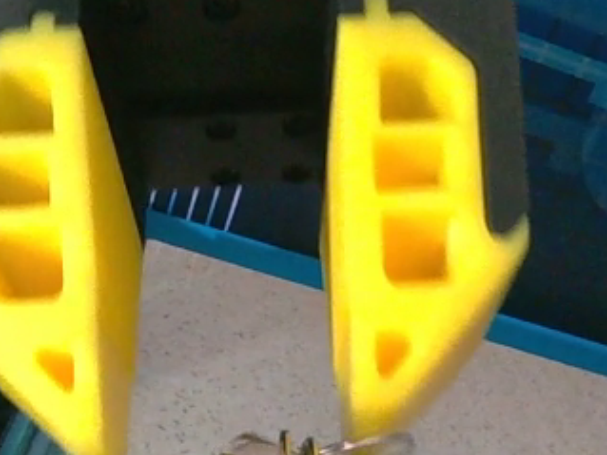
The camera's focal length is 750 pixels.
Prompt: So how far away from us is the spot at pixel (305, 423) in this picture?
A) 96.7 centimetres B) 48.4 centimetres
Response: B)

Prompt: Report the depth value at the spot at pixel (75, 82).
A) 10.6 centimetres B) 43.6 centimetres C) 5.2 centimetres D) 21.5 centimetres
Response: A)

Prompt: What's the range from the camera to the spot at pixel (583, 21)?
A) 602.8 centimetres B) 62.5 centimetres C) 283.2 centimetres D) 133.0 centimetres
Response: B)

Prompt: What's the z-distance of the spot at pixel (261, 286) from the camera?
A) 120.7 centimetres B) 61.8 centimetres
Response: B)

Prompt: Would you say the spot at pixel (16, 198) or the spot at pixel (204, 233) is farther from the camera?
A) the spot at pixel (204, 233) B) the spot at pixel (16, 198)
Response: A)

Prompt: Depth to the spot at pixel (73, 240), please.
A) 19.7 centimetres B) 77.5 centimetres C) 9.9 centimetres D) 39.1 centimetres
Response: C)

